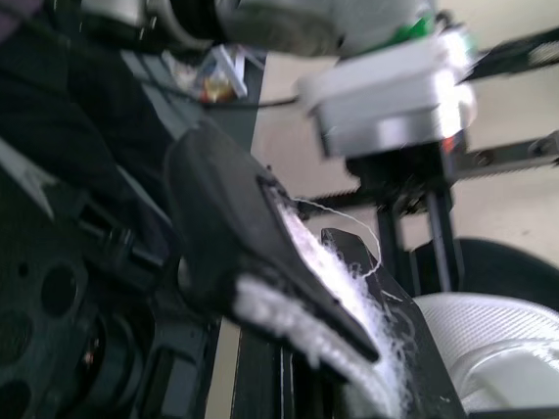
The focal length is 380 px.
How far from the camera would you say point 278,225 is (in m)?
0.07

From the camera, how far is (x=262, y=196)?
72 millimetres

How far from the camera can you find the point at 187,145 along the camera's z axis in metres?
0.07

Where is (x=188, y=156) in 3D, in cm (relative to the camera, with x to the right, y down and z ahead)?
(-1.6, -0.9, 6.6)

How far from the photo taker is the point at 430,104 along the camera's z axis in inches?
4.19

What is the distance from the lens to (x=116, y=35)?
0.724 feet

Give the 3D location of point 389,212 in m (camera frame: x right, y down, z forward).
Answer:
(0.048, 0.002, 0.165)

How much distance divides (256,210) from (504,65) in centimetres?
11.6

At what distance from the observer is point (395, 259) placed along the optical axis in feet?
0.52

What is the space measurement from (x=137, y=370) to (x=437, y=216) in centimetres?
19.4

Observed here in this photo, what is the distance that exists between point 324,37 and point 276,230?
5.04 inches

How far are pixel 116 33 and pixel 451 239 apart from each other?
8.25 inches

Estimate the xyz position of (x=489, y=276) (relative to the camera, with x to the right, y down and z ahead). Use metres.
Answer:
(0.087, 0.028, 0.153)

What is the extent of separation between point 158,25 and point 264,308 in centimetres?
20.8

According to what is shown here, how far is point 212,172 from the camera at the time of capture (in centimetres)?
6.4

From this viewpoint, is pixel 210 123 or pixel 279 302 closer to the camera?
pixel 279 302

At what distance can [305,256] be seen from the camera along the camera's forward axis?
0.07 metres

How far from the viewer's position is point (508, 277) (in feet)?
0.50

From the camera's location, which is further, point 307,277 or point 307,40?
point 307,40

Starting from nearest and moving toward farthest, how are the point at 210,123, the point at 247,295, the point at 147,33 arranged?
the point at 247,295, the point at 210,123, the point at 147,33

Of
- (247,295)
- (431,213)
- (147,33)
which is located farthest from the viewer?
(147,33)
